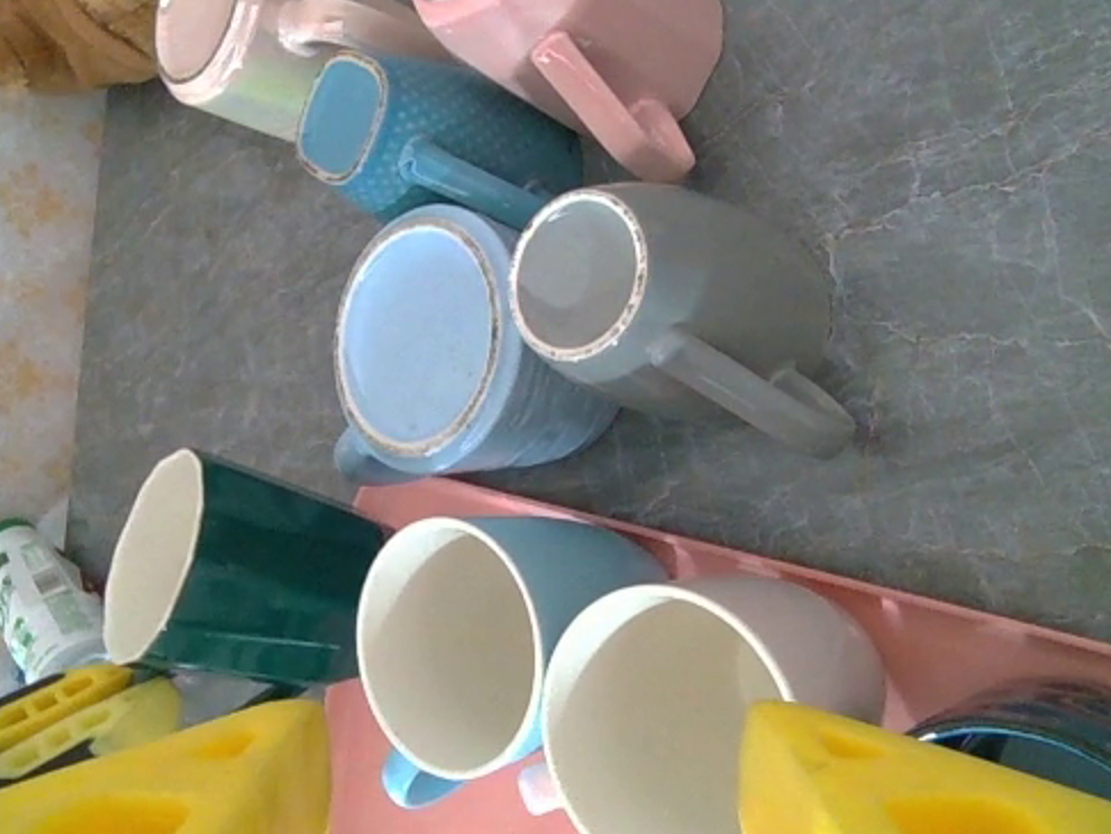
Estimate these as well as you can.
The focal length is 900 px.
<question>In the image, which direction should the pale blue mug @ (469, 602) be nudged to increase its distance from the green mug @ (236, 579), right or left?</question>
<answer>right</answer>
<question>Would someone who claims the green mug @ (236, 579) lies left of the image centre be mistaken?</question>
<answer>no</answer>
